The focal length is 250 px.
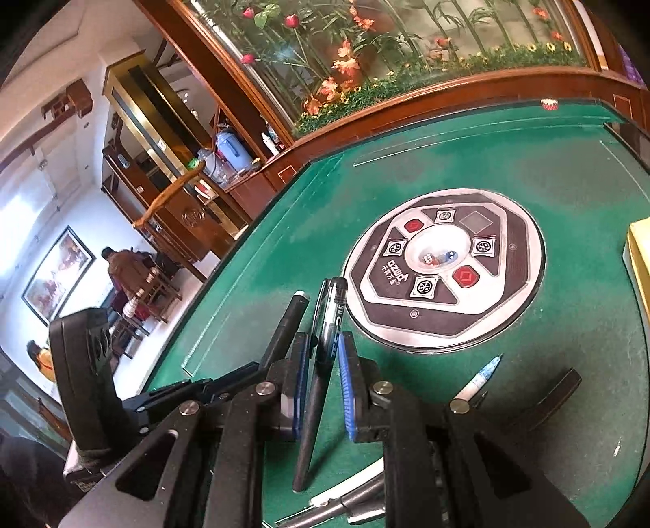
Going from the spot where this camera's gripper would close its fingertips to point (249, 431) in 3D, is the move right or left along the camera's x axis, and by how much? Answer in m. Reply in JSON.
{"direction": "left", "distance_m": 0.022}

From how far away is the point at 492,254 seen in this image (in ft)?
0.55

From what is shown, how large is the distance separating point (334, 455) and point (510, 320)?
0.14m

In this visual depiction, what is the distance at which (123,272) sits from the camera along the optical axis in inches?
92.34

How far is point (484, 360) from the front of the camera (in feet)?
0.41

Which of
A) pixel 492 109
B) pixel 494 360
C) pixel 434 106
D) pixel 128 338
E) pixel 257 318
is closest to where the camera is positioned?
pixel 494 360

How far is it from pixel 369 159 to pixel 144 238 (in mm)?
4576

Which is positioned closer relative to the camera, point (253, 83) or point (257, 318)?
point (257, 318)

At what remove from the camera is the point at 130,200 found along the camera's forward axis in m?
3.23

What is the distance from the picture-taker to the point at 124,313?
2542 mm

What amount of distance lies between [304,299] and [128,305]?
11.023 feet

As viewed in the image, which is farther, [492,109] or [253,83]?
[253,83]

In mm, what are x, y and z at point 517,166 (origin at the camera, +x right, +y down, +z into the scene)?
(230, -127, 210)

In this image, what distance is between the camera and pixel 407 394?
0.07 metres

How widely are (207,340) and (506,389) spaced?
1.143 feet

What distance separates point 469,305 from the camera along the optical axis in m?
0.15

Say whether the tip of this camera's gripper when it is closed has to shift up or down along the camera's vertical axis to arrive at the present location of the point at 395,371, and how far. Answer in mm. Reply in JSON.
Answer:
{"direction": "down", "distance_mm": 30}

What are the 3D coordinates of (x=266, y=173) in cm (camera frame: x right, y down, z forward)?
(-35.9, -62.8, 144.9)

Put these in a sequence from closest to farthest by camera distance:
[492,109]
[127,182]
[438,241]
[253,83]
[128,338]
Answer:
[438,241]
[492,109]
[253,83]
[127,182]
[128,338]

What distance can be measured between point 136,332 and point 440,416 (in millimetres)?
4342

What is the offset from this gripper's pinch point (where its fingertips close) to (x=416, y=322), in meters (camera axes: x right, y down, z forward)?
(0.067, 0.000, 0.043)

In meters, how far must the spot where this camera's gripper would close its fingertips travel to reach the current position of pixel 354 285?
0.11

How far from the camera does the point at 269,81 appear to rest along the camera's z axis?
1.12 metres

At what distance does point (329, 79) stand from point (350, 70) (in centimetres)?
13.5

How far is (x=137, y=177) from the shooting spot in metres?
2.70

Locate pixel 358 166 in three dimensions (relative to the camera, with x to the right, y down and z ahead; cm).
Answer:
(6.7, -21.0, 45.5)

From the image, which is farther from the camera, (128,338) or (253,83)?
(128,338)
